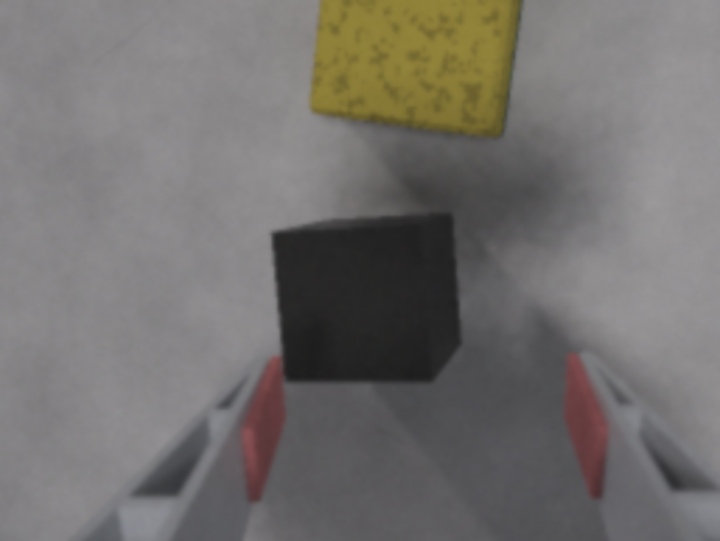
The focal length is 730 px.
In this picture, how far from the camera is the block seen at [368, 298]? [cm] 22.6cm
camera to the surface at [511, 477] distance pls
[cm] 27.1cm
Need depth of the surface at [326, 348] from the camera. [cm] 23.3cm
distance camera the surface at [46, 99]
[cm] 31.1cm
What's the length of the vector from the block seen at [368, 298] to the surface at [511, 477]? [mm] 97mm
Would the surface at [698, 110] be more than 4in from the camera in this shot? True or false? true
